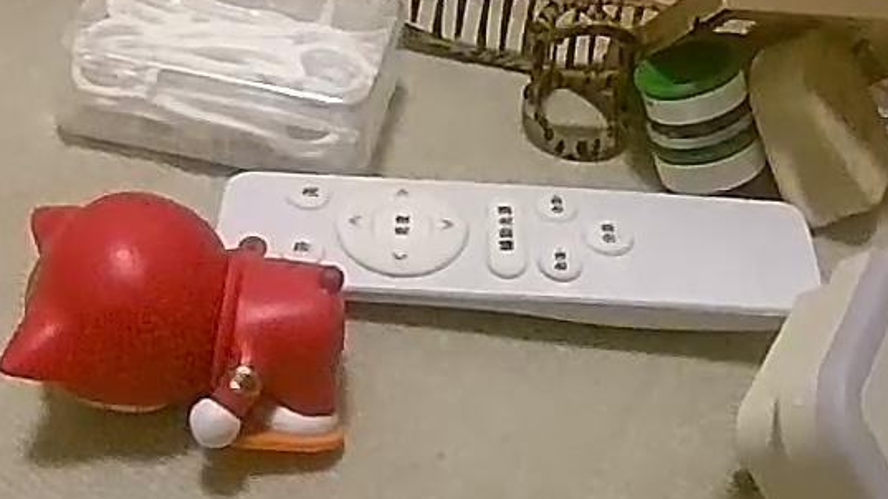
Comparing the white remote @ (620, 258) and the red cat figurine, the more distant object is the white remote.
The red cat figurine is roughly 3.5 cm across.
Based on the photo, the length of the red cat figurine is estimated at 6.4 cm.
